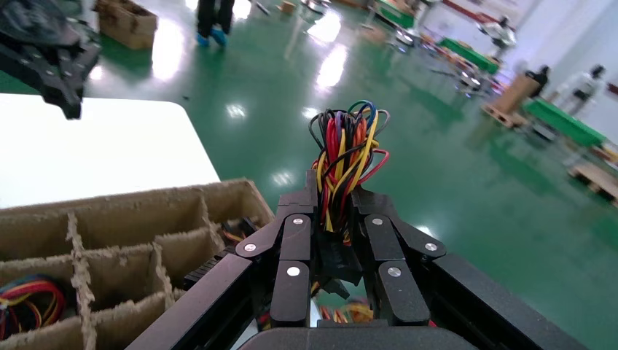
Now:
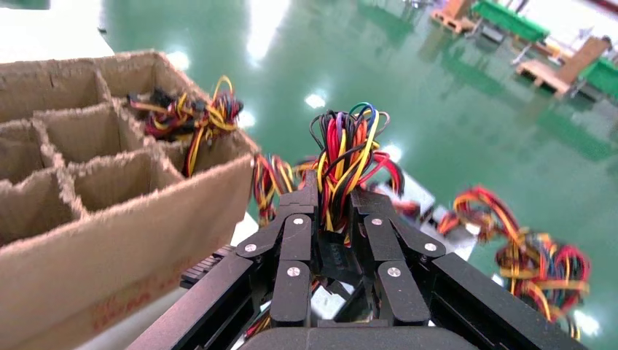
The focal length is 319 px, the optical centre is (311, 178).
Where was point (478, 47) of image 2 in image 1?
[528, 142]
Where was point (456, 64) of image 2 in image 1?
[504, 156]
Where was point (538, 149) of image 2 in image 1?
[591, 261]
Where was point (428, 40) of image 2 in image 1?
[477, 129]
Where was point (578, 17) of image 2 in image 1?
out of view
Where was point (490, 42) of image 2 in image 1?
[542, 140]
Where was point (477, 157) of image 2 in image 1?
[521, 261]
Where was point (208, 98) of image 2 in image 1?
hidden
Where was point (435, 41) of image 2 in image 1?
[484, 131]
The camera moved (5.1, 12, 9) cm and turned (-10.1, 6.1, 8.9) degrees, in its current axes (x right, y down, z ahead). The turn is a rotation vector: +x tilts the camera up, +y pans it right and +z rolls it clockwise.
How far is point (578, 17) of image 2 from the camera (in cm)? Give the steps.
Same point in image 1: out of view, so can't triangulate
Estimated depth ≈ 444.1 cm
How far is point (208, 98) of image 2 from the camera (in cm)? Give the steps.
Same point in image 1: hidden, so can't triangulate
Estimated depth ≈ 46.0 cm
